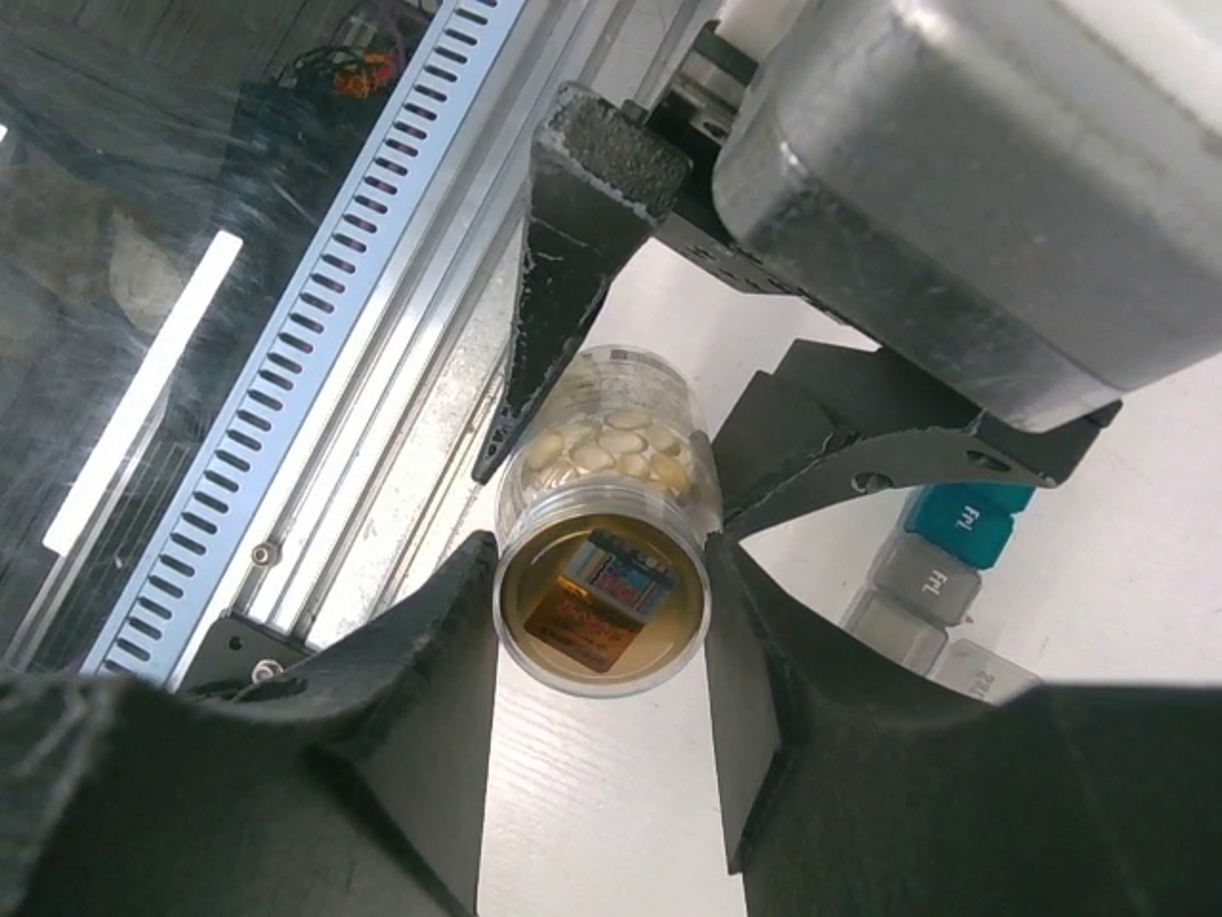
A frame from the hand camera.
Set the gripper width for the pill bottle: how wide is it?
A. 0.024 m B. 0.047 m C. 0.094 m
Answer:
B
